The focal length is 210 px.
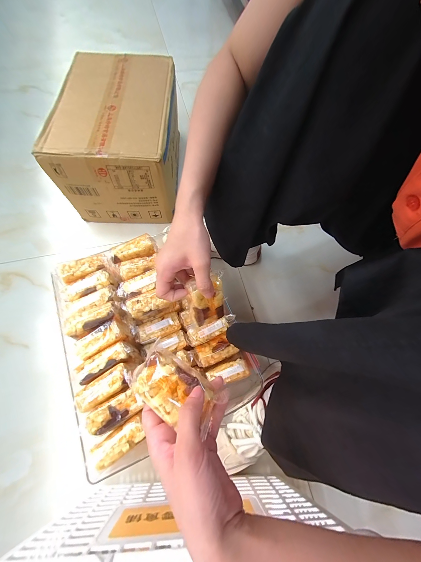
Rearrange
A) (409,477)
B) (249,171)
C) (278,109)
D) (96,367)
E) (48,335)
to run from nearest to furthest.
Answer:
1. (409,477)
2. (278,109)
3. (249,171)
4. (96,367)
5. (48,335)

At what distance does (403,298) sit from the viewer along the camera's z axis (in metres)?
0.178

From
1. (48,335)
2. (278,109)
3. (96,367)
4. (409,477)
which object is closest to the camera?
(409,477)

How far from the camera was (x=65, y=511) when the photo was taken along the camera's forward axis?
1.119 ft

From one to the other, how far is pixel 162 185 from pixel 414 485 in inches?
21.65

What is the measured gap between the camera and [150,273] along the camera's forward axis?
0.369m

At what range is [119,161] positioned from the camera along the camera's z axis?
1.377 ft

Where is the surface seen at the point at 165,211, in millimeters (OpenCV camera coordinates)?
(-120, -184, 552)

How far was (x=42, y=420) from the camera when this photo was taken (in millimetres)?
425

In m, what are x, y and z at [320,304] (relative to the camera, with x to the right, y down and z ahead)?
(0.279, 0.060, 0.530)

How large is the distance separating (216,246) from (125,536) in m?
0.362

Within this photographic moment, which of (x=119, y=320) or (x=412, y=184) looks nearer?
(x=412, y=184)

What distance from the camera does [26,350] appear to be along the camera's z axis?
47.0 centimetres

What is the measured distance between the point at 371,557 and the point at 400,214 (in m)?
0.271

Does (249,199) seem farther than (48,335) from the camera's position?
No

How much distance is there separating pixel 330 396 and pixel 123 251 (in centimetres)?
36.3

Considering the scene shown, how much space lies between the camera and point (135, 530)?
243 mm

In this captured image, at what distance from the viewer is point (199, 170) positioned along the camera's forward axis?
0.252m

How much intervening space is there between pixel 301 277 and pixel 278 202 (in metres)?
0.358

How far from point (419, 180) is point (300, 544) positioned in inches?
11.19

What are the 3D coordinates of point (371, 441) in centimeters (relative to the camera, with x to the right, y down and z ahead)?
(12.3, 12.2, 15.9)

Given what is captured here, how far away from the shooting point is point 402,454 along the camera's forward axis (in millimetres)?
139

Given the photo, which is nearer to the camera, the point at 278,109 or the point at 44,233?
the point at 278,109
